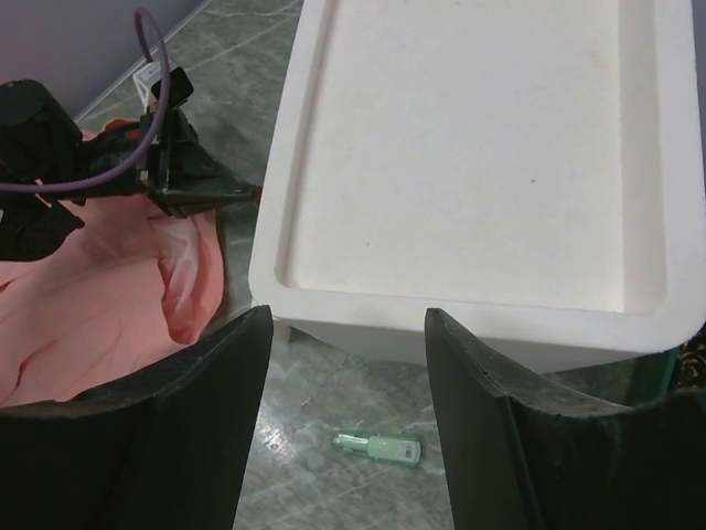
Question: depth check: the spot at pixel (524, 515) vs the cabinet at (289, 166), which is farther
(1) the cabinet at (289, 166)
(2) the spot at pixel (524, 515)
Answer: (1)

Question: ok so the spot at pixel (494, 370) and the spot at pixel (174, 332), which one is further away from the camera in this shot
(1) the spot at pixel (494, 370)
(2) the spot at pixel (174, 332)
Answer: (2)

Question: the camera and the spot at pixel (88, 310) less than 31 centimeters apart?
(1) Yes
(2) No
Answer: (2)

